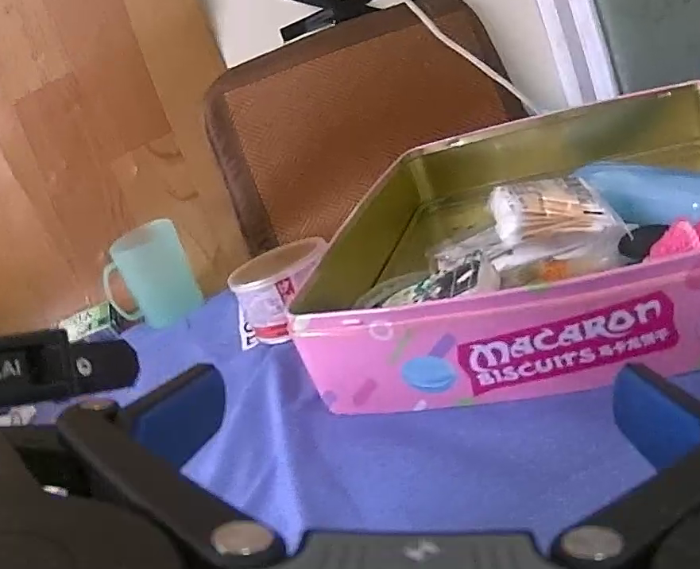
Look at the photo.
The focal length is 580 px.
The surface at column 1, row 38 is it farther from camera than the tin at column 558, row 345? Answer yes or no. yes
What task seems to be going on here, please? The gripper seems to be positioned in front of an open box of small items, perhaps to pick something up, though the exact task isn't clear.
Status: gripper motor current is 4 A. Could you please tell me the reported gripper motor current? The reported gripper motor current is 4 A.
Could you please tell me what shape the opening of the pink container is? The opening of the pink container is roughly rectangular.
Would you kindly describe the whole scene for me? A dark gripper with open jaws faces a blue cloth-covered surface holding an open pink biscuit box filled with assorted small items. A small round tub and a pale green mug stand to the left of the box. Behind them are a brown chair-like panel and a wood-patterned floor.
